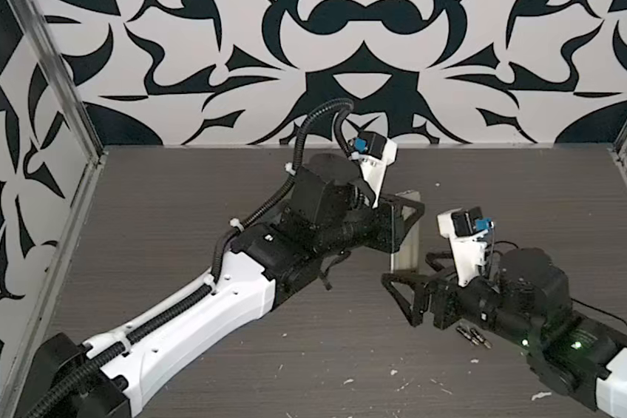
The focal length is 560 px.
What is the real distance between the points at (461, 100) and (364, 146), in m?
0.562
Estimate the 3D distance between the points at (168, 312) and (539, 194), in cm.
95.2
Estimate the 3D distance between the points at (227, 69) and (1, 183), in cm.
45.3
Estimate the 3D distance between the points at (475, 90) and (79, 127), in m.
0.834
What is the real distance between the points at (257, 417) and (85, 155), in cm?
72.5
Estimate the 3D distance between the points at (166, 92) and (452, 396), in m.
0.803
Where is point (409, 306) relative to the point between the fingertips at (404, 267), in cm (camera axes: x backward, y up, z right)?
6.2, -4.3, -0.2
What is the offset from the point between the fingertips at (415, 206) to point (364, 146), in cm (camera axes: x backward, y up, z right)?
9.2, 7.3, -7.5
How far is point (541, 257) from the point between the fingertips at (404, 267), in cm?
21.4
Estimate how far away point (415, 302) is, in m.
0.678
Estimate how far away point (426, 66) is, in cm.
112.7
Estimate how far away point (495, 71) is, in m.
1.132
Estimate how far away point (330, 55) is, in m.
1.095
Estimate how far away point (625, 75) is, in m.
1.137
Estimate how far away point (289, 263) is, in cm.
57.6
